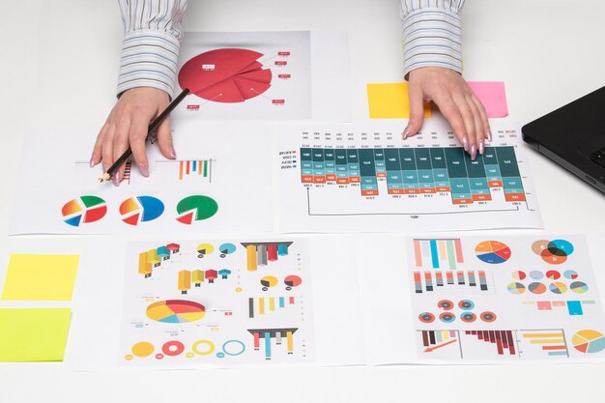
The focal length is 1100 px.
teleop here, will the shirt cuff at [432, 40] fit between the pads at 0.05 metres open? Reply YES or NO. NO
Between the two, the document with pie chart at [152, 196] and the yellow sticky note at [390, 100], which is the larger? the document with pie chart
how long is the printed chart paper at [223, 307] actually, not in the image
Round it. 0.3 metres
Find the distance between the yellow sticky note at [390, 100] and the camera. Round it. 1.3 metres
